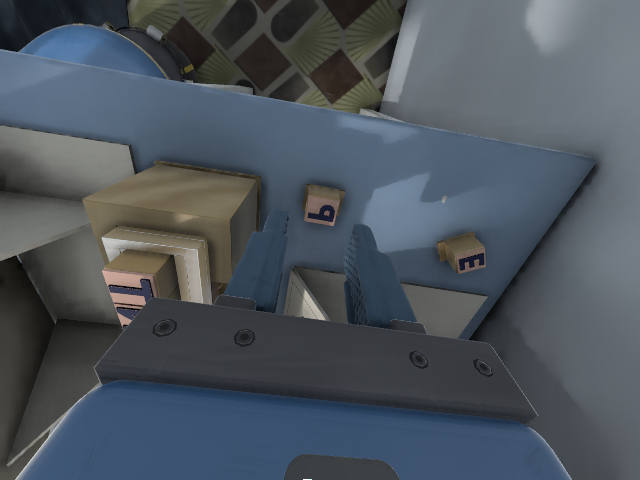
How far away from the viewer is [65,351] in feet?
0.753

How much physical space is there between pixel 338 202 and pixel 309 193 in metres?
0.021

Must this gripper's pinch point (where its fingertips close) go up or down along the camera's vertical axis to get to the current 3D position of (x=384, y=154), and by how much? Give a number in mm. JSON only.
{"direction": "up", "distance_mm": 58}

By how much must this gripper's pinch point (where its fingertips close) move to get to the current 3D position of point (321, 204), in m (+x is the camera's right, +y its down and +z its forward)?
(0.002, -0.022, 0.015)

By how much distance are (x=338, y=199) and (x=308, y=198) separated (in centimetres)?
2.0

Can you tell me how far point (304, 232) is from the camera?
0.208 meters

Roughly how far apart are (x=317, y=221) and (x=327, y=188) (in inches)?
1.09

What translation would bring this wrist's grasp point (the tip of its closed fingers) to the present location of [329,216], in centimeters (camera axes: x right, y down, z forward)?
(0.8, -1.4, 1.9)

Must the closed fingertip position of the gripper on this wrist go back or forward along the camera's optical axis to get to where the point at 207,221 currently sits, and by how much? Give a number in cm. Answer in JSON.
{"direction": "back", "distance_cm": 2.8}

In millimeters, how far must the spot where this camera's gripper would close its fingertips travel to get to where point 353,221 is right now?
59

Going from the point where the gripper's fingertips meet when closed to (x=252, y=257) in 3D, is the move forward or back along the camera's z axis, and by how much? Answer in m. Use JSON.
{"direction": "back", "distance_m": 0.054}

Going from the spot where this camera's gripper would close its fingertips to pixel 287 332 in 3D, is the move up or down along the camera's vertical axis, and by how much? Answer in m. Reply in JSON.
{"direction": "down", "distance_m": 0.025}

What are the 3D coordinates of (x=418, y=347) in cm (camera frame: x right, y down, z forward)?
(2.6, 2.8, 6.6)

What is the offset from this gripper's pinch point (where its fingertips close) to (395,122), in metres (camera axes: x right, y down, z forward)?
(0.052, -0.077, 0.014)

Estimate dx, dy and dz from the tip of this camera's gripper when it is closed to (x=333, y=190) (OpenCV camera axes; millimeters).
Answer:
(11, -34, 29)

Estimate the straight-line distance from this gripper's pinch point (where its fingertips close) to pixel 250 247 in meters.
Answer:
0.056

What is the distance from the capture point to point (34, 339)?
22.0 cm

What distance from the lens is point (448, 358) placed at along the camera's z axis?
6.5cm

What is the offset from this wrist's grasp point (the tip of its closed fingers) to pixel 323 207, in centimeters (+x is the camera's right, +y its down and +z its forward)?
(0.4, -2.0, 1.5)

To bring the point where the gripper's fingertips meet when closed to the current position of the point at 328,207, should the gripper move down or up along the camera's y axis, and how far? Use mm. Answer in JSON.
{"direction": "up", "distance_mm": 20}
